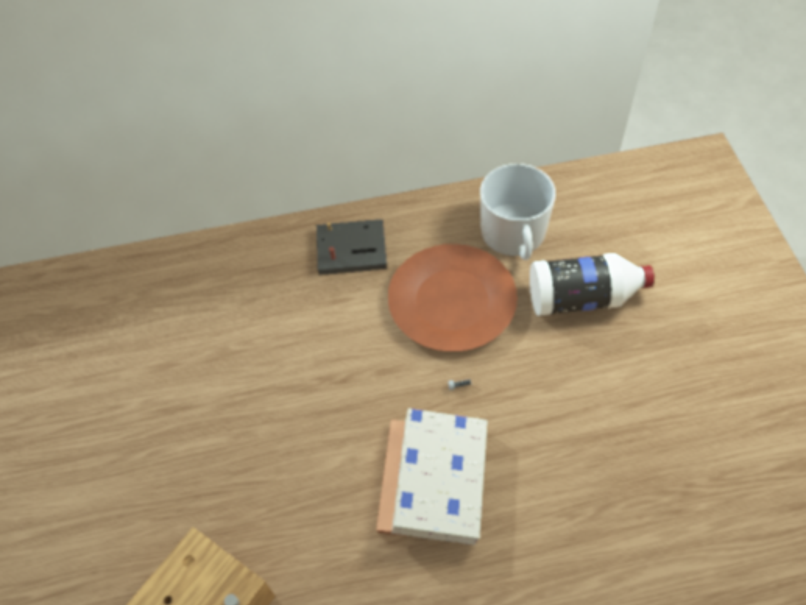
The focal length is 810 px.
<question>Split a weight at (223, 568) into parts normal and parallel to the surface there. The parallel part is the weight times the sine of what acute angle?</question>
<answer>0°</answer>
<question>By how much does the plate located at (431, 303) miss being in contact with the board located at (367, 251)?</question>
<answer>1.8 centimetres</answer>
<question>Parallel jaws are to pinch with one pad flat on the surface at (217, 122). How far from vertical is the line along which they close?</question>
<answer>90°</answer>
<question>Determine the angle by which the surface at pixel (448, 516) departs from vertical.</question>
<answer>81°</answer>
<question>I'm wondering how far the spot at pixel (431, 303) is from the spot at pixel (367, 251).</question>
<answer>12.4 centimetres</answer>
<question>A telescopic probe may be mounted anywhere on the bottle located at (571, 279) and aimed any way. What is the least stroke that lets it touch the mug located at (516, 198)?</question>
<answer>1.4 centimetres</answer>
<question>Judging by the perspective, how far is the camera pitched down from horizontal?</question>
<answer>56°</answer>
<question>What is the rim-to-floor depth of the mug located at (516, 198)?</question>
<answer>7.7 centimetres</answer>
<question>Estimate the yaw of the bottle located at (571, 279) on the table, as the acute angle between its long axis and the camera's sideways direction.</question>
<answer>6°</answer>
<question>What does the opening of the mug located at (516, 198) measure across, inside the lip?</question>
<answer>9.6 centimetres</answer>
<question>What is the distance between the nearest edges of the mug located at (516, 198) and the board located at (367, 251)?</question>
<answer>13.7 centimetres</answer>
